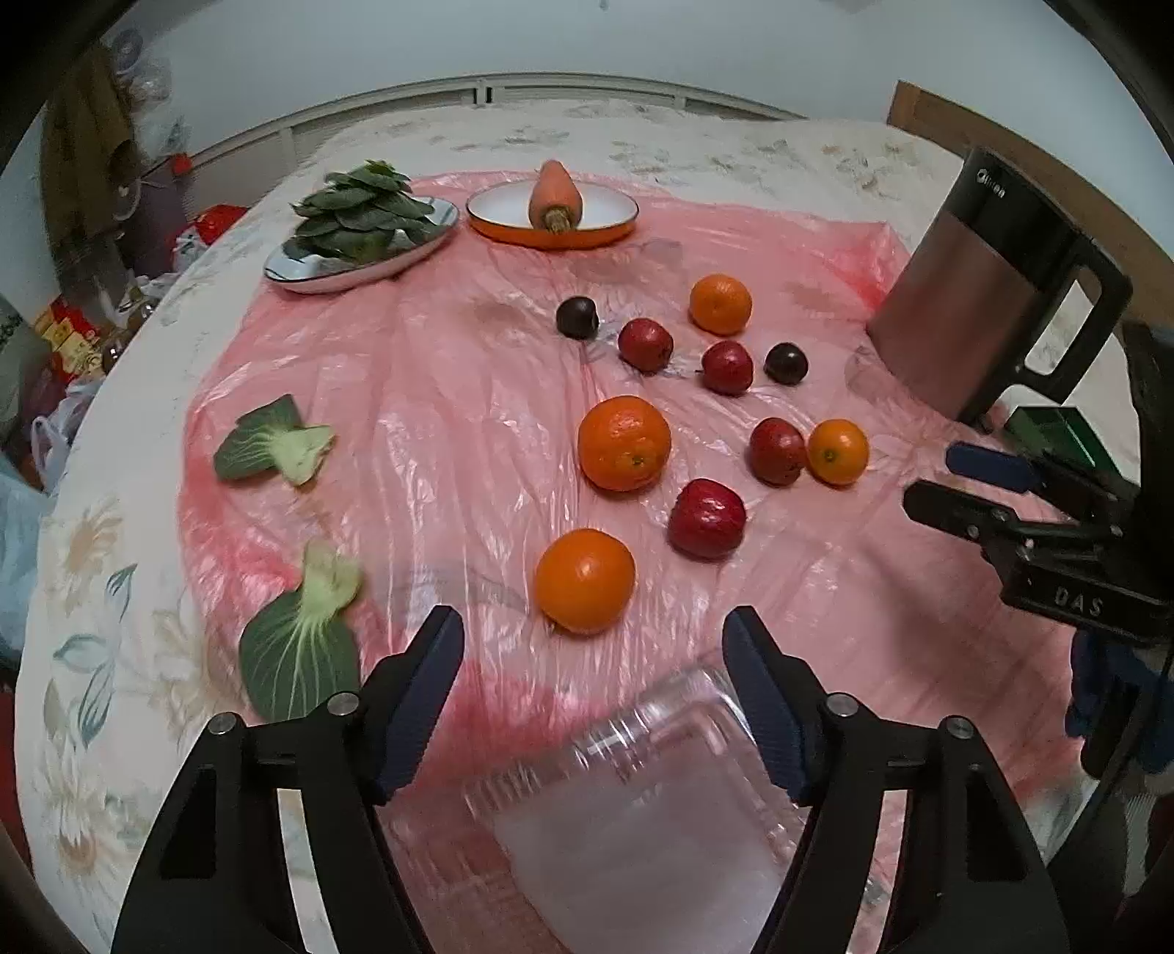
Move the small orange located at 837,452, not the camera: which way, horizontally, gets it centred in the image?
(A) left (B) right
-> A
Is a finger opening of 1.5 cm too small for the red apple located at 706,518?
(A) No (B) Yes
-> B
On the image's horizontal axis, does the carrot dish located at 551,213 fall left or right of the small orange located at 837,452?
(A) left (B) right
-> A
Toward the red apple located at 706,518, how far does the small orange located at 837,452 need to go in each camera direction: left/right, up/down, forward/back?
(A) left by 8.2 cm, then up by 3.3 cm, then back by 2.7 cm (B) left by 8.2 cm, then down by 3.3 cm, then back by 2.7 cm (C) right by 8.2 cm, then down by 3.3 cm, then back by 2.7 cm (D) right by 8.2 cm, then up by 3.3 cm, then back by 2.7 cm
-> B
With respect to the camera, is the carrot dish located at 551,213 moved farther or closer when it's brought to the red apple located at 706,518?
(A) closer (B) farther
-> A
